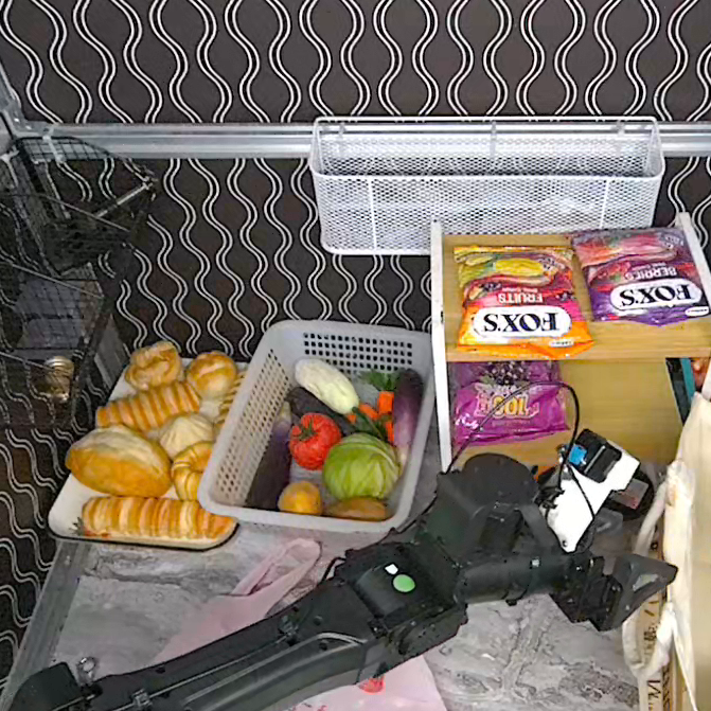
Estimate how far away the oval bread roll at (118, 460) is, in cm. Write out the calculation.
True size ≈ 13.0 cm
Endpoints: (67, 460), (169, 460)
Size in pixels = 169 - 67 = 102 px
Focal length ≈ 790 px
Distance from the camera = focal length × true size / size in pixels = 790 × 13.0 / 102 = 100.7 cm
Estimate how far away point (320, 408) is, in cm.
113.3
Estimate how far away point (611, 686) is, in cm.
92.3
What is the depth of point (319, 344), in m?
1.16
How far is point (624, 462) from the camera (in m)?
0.63
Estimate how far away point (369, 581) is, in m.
0.56
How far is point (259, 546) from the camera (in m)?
1.04
